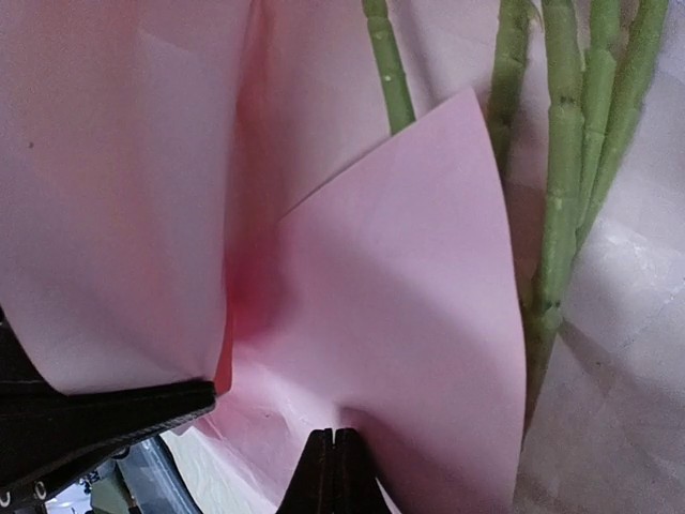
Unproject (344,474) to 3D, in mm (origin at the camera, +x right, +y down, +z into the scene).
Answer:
(2, 47, 70)

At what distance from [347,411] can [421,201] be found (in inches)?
2.35

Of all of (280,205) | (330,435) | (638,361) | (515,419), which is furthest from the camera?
(280,205)

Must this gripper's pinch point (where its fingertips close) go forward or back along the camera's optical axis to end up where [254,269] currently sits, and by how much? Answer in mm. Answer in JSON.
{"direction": "forward", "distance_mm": 22}

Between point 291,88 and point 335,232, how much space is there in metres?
0.05

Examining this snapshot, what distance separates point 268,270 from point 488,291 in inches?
2.63

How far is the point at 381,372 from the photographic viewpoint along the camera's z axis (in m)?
0.09

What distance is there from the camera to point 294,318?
0.11 meters

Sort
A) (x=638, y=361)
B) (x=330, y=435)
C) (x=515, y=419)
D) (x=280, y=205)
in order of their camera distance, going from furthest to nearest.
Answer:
1. (x=280, y=205)
2. (x=330, y=435)
3. (x=515, y=419)
4. (x=638, y=361)

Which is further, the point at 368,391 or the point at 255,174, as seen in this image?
the point at 255,174

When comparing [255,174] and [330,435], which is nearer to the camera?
[330,435]

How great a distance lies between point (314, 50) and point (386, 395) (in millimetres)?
94

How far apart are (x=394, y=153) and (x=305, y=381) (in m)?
0.07

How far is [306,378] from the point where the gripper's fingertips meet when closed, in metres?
0.02

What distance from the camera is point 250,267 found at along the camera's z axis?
117 mm

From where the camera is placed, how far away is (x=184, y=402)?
7.4cm

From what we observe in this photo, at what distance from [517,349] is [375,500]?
0.04 metres

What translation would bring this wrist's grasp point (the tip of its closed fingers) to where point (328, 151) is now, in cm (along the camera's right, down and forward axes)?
(-0.2, -8.0, 0.1)

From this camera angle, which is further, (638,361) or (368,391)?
(368,391)

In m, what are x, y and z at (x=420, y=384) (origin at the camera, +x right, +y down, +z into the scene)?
(0.021, 0.030, 0.082)

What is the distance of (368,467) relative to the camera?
72 millimetres

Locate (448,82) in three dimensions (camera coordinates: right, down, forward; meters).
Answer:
(0.024, -0.035, 0.066)

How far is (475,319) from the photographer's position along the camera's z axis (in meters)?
0.07

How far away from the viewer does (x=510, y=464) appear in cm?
6.7

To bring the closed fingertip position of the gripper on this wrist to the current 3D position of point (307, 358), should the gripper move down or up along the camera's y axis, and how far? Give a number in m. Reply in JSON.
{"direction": "up", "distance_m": 0.023}

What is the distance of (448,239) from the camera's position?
7.4 cm

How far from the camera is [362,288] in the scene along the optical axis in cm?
9.0
